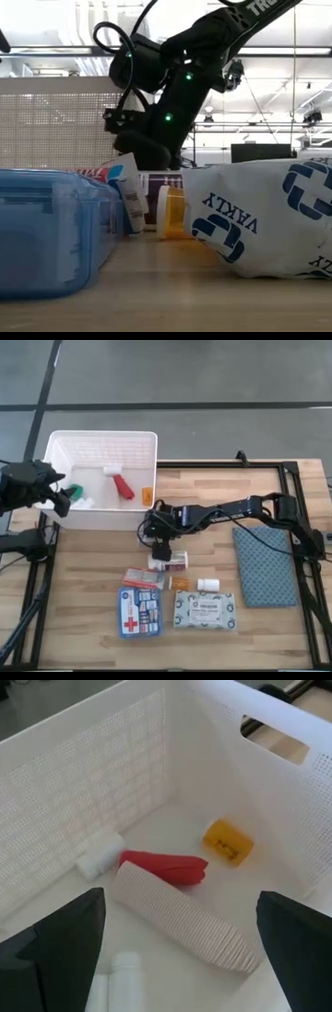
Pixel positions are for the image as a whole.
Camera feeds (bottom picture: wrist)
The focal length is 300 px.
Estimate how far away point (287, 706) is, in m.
0.276
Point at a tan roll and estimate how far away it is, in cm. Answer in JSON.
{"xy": [178, 924], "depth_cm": 36.8}
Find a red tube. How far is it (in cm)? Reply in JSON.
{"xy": [165, 864], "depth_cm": 38.1}
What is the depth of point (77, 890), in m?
0.403
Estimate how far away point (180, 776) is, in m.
0.443
